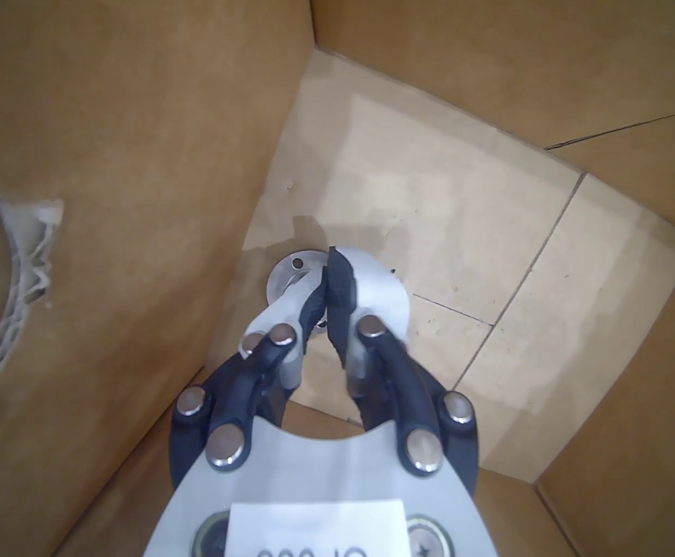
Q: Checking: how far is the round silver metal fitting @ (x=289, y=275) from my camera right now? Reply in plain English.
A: 182 millimeters or so.
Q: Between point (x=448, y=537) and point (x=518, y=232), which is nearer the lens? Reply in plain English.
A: Point (x=448, y=537) is nearer.
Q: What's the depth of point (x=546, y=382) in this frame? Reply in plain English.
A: It's about 210 millimeters away.
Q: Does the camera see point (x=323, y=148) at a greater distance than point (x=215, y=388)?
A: Yes.
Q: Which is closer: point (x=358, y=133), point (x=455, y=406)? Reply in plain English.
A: That would be point (x=455, y=406).
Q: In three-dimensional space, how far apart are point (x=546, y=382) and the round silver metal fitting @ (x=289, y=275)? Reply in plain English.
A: About 225 millimeters.
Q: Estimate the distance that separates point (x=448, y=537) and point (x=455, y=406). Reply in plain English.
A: About 28 millimeters apart.
